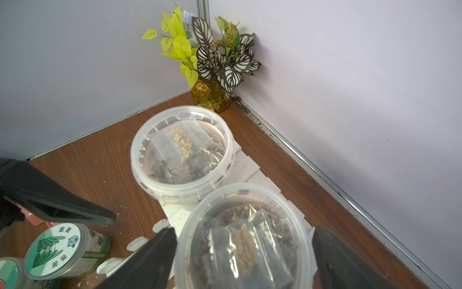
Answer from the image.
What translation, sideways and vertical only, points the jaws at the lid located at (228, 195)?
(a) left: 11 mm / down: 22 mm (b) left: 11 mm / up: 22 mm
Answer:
b
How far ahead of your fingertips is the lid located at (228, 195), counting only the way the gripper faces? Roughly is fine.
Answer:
10 mm.
